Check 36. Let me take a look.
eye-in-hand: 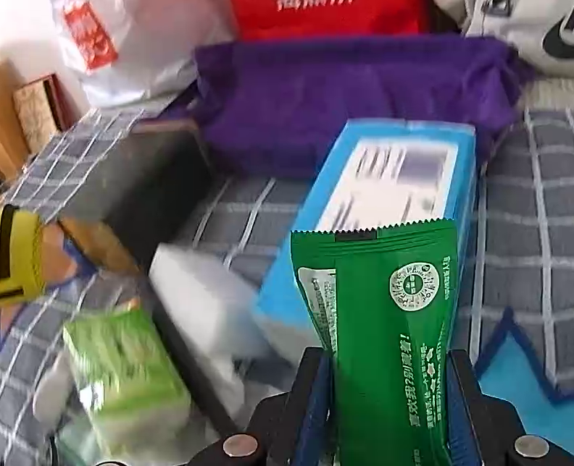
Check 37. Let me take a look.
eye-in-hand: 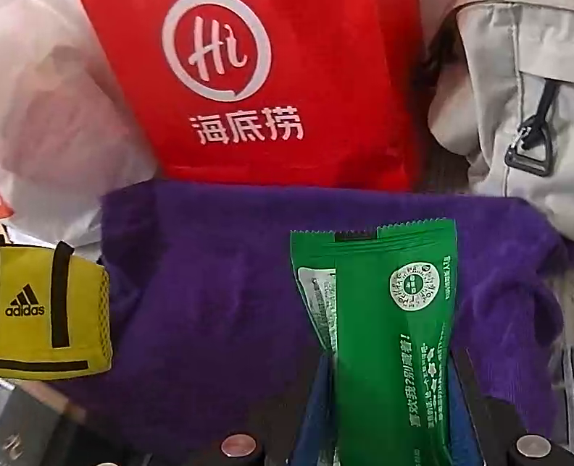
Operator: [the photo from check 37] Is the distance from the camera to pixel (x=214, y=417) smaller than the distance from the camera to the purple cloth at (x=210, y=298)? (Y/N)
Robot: Y.
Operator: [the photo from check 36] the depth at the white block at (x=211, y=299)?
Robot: 22.5 cm.
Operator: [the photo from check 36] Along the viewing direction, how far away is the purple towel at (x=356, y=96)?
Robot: 42.0 cm.
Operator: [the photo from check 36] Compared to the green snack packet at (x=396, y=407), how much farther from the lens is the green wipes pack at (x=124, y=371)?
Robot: 9.9 cm.
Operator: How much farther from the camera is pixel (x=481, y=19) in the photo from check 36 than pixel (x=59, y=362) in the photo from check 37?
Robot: 18.9 cm.
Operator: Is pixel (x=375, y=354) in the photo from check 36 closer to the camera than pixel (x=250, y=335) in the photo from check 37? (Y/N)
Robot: Y.
